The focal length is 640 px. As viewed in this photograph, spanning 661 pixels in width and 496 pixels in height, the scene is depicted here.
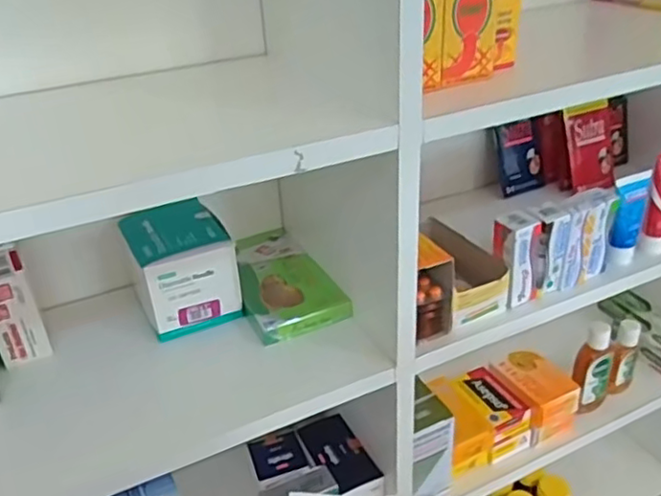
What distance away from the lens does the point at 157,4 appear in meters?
0.612

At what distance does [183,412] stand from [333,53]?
15.24 inches

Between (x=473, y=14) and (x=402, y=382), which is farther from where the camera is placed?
(x=402, y=382)

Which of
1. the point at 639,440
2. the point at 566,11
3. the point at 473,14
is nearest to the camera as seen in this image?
the point at 473,14

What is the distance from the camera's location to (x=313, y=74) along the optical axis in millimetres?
655

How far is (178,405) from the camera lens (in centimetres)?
63.5

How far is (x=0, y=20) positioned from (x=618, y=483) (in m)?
1.061

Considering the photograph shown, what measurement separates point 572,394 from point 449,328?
0.765 feet

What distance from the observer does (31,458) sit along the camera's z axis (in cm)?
57.3

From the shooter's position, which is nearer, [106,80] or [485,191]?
[106,80]

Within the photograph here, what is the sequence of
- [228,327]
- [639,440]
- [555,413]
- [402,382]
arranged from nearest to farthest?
[402,382] → [228,327] → [555,413] → [639,440]

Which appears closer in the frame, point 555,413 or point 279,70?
point 279,70

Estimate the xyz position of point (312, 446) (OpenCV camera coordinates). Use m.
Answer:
(-0.019, 0.215, 0.692)

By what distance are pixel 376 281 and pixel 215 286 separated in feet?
0.511

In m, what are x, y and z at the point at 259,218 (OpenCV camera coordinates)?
(-0.083, -0.034, 0.742)

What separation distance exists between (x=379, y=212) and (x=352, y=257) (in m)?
0.097

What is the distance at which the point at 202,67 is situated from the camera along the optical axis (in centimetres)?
64.2

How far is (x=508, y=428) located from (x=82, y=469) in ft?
1.464

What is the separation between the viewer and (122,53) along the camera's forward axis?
0.620 m

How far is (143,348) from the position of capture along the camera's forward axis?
627mm

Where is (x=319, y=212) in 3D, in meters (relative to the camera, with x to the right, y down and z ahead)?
(-0.011, -0.036, 0.641)

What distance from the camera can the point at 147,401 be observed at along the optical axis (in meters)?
0.627

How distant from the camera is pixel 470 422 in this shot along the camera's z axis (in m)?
0.718
